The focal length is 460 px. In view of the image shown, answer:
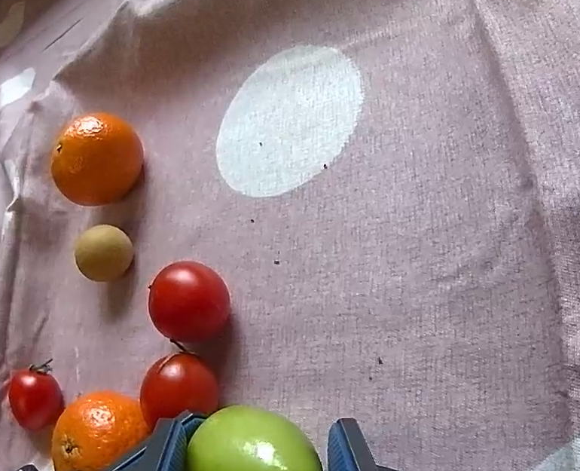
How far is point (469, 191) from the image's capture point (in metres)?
0.127

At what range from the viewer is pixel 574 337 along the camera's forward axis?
0.088 metres

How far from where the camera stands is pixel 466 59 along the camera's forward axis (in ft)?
0.453

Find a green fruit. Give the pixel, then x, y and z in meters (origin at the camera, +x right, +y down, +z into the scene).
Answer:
(251, 460), at (-0.009, 0.054, 0.102)

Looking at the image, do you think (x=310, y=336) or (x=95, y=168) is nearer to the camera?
(x=310, y=336)

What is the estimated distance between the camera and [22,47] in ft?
1.381

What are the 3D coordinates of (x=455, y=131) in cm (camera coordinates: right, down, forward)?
(5.2, -3.4, 13.7)

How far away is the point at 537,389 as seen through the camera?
95mm

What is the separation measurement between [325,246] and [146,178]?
0.110 meters

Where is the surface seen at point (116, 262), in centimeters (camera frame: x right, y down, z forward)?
(-7.5, 1.0, 19.2)

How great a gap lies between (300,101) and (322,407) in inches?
4.64

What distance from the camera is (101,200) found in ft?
0.692

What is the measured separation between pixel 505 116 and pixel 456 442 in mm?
90

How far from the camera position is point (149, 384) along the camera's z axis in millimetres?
140

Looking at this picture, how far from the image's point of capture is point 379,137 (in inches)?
6.20

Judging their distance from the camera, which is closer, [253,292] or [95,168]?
[253,292]

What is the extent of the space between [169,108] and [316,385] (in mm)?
159

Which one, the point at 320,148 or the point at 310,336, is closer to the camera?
the point at 310,336
